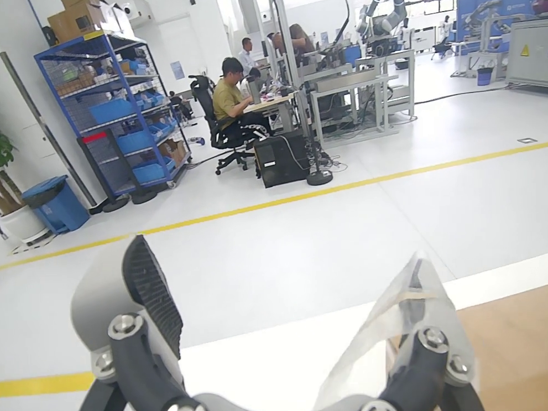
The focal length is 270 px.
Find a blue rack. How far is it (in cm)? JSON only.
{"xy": [105, 84], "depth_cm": 256.4}
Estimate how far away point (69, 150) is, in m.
2.71
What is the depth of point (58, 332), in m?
1.53
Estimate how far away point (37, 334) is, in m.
1.55
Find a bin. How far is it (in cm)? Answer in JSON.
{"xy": [51, 199], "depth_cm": 260.7}
